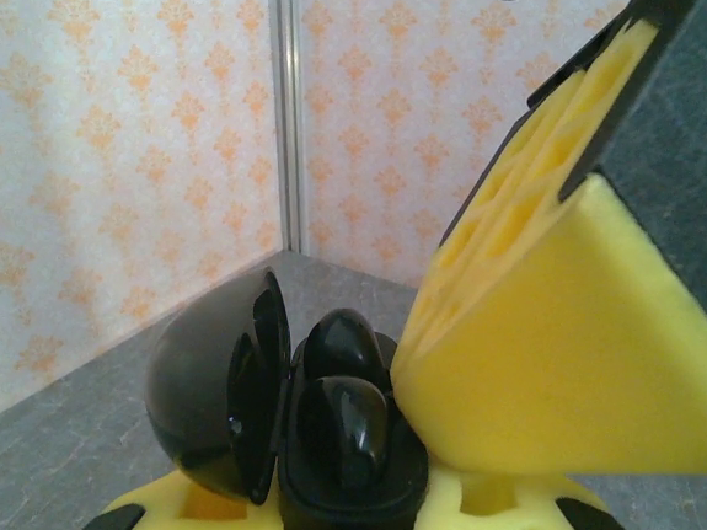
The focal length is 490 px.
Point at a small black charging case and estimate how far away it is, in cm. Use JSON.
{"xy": [228, 381], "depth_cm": 5.7}
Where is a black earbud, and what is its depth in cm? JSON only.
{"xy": [342, 411], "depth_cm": 6.5}
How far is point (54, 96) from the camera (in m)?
0.537
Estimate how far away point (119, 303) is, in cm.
67.6
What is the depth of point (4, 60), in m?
0.488
